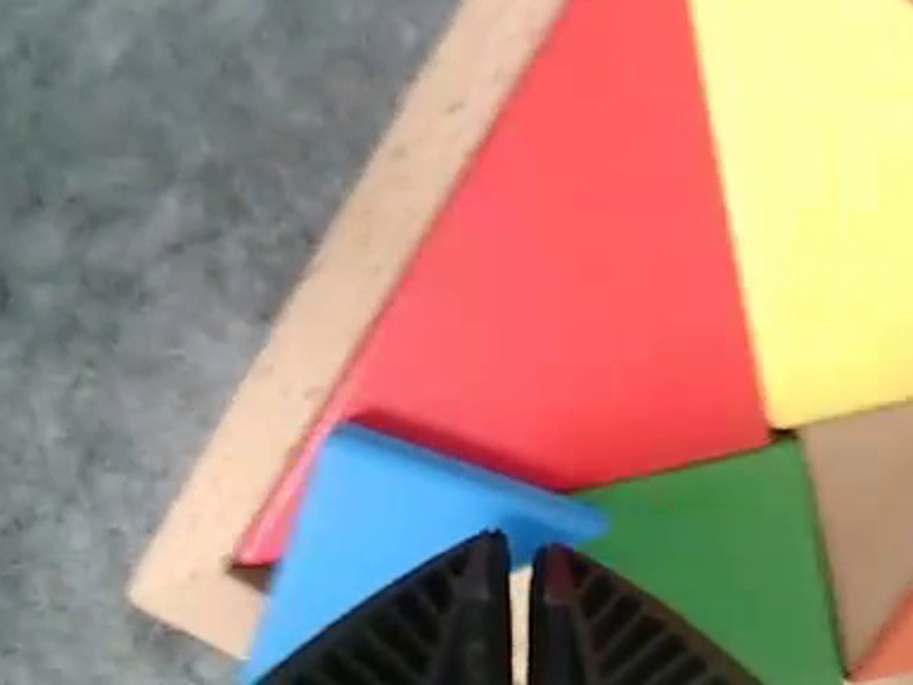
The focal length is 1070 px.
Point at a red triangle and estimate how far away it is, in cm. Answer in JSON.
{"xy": [560, 340], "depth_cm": 13.0}
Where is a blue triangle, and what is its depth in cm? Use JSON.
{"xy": [387, 506], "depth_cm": 13.1}
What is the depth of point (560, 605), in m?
0.115
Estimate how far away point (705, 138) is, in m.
0.125
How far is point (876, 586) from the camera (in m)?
0.139
